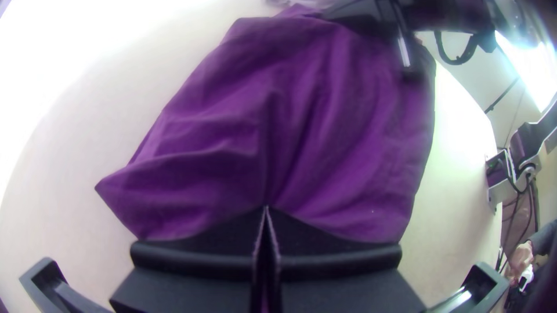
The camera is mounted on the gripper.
Judging from the image, how far is the spot at (x=147, y=8) from the spot at (x=122, y=35)? Use centimeters. A rough figure will do. Answer in a sentence.
The segment joining the spot at (x=147, y=8) and the spot at (x=122, y=35) has a length of 11 centimeters.
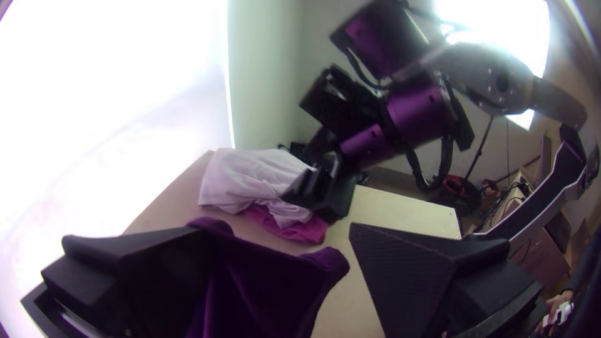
Judging from the image, how far is the spot at (x=358, y=196) from the spot at (x=377, y=268)? Use centimeters. A rough figure will do. Answer in a sentence.
The segment joining the spot at (x=358, y=196) and the spot at (x=377, y=268) has a length of 45 centimeters.
